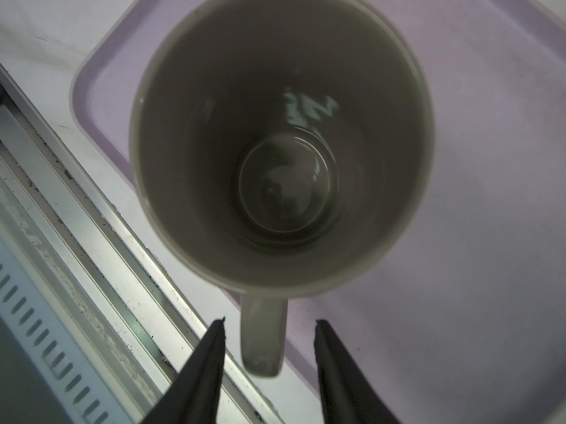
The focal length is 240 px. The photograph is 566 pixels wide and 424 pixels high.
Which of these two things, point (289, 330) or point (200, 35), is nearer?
point (200, 35)

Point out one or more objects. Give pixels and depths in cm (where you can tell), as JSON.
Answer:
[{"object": "metal rail", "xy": [92, 234], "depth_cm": 18.5}, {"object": "grey cup", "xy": [279, 146]}]

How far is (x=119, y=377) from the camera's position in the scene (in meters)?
0.182

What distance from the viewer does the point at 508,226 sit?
170 mm

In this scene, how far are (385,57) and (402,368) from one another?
0.603 ft

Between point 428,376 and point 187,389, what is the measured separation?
17.6 centimetres

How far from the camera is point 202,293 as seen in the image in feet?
0.591

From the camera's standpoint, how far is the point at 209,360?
0.241 ft

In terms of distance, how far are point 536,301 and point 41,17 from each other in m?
0.430

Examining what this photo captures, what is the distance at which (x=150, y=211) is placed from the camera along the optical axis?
6.7 cm

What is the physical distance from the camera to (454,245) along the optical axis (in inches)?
6.75

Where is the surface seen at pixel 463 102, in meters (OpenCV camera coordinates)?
(0.126, -0.072, 0.171)

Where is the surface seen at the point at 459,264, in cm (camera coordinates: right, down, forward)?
(12.0, 3.3, 17.1)

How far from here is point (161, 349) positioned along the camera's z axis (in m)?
0.182

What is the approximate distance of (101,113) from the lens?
181 millimetres

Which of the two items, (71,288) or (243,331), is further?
(71,288)

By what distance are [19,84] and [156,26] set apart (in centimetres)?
13.1
